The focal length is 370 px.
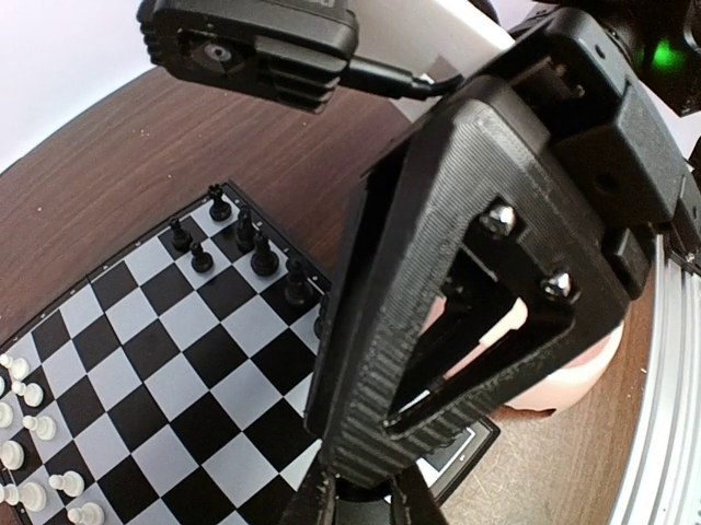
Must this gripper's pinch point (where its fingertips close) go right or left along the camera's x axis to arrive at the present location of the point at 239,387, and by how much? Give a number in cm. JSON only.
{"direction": "left", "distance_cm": 7.2}

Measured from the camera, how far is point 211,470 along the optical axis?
0.17m

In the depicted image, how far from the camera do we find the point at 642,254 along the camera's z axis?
0.07 metres

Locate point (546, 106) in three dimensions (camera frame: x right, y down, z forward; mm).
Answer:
(38, -35, 65)

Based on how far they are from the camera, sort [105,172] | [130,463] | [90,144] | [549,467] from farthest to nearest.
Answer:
[90,144]
[105,172]
[549,467]
[130,463]

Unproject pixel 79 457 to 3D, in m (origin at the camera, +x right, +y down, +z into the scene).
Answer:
(-0.172, 0.113, 0.161)

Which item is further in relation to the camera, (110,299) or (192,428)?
(110,299)

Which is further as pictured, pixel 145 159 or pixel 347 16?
pixel 145 159

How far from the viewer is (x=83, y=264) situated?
9.86 inches

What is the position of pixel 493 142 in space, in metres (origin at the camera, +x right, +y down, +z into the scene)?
(0.023, -0.023, 0.060)

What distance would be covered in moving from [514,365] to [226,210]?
0.24 metres

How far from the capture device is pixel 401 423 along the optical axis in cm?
7.6

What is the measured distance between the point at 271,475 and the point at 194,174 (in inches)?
10.49

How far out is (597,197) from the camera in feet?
0.22

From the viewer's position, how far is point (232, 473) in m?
0.17

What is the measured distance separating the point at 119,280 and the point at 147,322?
45 millimetres

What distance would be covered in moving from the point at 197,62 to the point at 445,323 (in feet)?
0.32

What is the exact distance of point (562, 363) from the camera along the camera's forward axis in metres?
0.08

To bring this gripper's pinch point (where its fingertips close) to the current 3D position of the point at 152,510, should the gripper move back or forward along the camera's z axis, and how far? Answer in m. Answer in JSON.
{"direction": "forward", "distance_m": 0.061}

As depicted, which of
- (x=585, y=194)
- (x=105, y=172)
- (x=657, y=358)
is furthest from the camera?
(x=105, y=172)

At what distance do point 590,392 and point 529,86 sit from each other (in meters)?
0.26

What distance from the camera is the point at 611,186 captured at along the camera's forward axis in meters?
0.06

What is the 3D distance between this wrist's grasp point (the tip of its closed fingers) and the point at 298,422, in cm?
11.2

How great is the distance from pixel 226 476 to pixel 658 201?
21.8cm

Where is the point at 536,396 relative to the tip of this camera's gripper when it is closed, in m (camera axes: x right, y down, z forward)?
(0.103, 0.021, 0.102)

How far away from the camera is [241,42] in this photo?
0.226ft

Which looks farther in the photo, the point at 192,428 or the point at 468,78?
the point at 192,428
